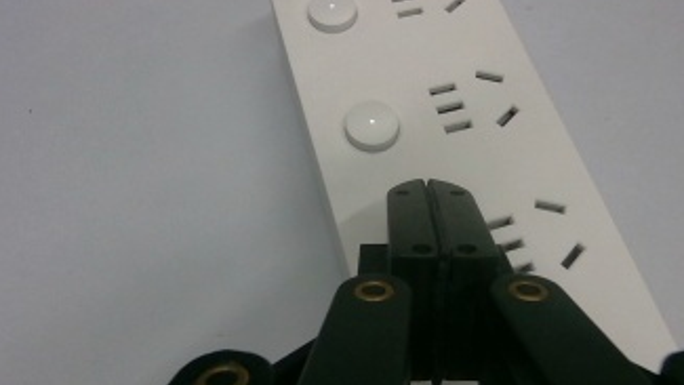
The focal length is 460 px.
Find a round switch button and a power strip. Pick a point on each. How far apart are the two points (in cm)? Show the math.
Round switch button: pixel (339, 17), depth ≈ 13.6 cm
Power strip: pixel (428, 108), depth ≈ 12.7 cm
Gap in the image plane ≈ 3.9 cm
Depth gap = 13.6 - 12.7 = 0.9 cm
Straight-line distance = sqrt(gap in the image plane^2 + depth gap^2) = sqrt(3.9^2 + 0.9^2) = 4.0 cm
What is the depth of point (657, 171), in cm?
15.7
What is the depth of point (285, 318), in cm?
13.3
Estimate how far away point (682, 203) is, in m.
0.15
